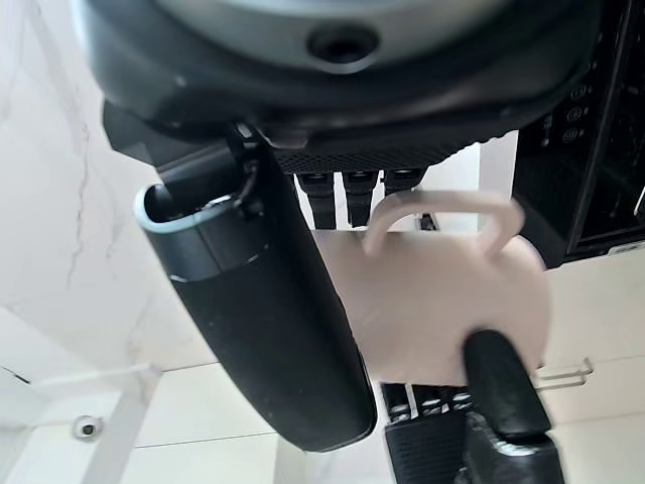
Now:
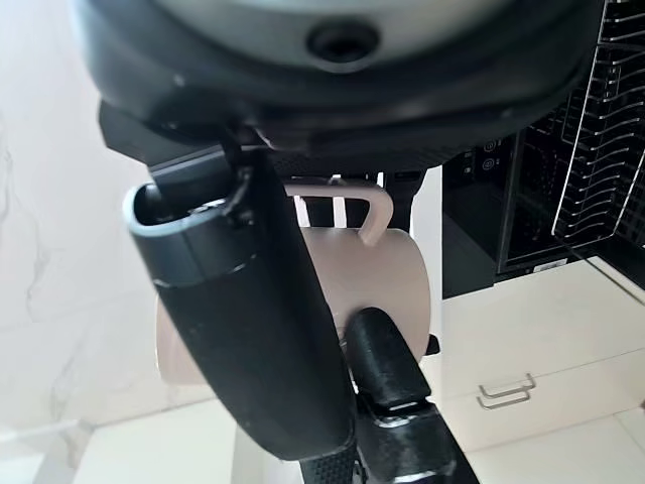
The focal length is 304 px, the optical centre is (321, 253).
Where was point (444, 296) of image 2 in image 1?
hidden
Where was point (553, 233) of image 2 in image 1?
[636, 212]
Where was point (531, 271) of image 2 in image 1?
[605, 253]
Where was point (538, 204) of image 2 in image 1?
[622, 177]
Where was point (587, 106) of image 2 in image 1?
out of view
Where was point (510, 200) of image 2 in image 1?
[591, 173]
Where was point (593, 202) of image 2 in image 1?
out of view
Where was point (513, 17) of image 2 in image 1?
on the gripper
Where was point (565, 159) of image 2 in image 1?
out of view
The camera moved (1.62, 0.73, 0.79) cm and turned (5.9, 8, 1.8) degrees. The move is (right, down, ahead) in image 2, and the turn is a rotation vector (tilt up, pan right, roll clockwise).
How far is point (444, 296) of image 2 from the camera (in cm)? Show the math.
Same point in image 1: hidden, so can't triangulate
Depth ~ 53.7 cm
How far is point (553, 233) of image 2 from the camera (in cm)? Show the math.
Same point in image 1: (636, 212)
Lens distortion: small
Without the rotation = (636, 212) rotated by (-5.9, -8, -1.8) degrees = (556, 239)
Disparity in y = 239 - 233 = 6 px, too small to triangulate
Depth ~ 49.5 cm
